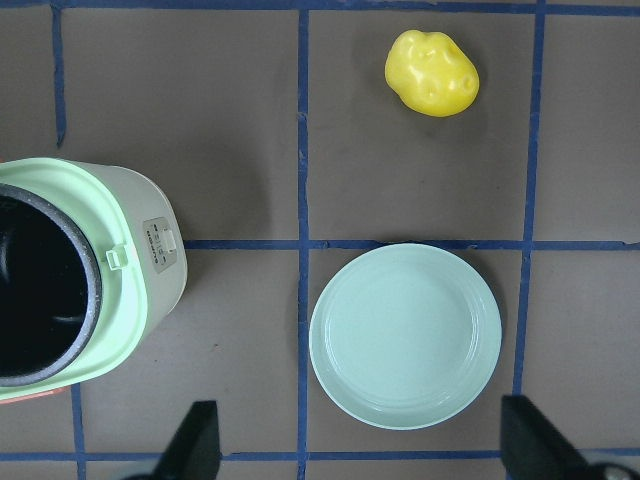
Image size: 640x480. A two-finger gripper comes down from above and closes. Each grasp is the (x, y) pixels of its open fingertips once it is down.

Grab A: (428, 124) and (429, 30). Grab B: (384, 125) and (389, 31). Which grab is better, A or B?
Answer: A

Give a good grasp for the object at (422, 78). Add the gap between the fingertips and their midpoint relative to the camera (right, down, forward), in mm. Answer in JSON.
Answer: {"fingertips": [[396, 110], [459, 44]], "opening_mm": 88, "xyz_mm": [100, -156, 453]}

